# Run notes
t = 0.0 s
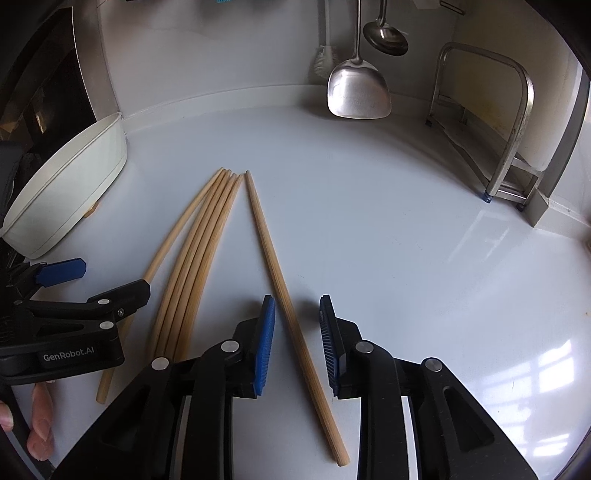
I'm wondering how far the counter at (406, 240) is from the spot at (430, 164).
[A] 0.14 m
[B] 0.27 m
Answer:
A
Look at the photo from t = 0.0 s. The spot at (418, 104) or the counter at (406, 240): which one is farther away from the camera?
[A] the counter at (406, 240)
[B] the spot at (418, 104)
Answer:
B
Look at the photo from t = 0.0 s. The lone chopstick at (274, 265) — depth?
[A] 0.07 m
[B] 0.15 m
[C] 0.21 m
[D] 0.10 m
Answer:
B
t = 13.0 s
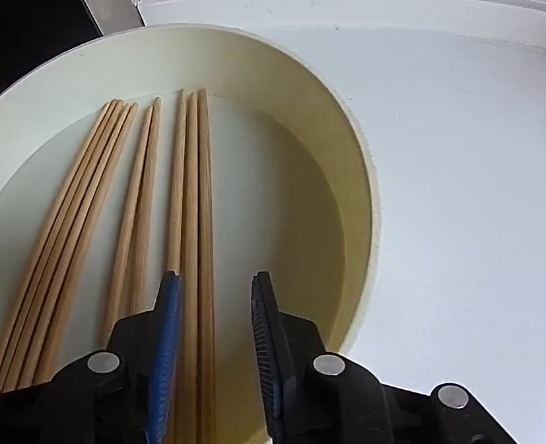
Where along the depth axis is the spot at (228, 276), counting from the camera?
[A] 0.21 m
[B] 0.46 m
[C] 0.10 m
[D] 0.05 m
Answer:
A
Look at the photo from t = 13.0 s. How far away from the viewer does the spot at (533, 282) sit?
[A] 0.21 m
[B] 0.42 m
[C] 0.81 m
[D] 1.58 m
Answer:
A
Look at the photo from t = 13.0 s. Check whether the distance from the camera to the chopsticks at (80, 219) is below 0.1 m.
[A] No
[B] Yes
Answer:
A
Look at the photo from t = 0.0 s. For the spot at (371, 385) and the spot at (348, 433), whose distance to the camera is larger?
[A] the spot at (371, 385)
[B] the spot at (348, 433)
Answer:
B
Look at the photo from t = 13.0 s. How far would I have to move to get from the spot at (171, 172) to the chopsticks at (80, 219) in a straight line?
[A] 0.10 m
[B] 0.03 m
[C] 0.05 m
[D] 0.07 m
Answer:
D
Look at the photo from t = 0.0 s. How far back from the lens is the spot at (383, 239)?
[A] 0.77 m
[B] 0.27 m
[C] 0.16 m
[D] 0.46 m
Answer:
C
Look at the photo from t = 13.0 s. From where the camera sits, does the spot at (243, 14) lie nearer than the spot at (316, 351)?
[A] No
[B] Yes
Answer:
A
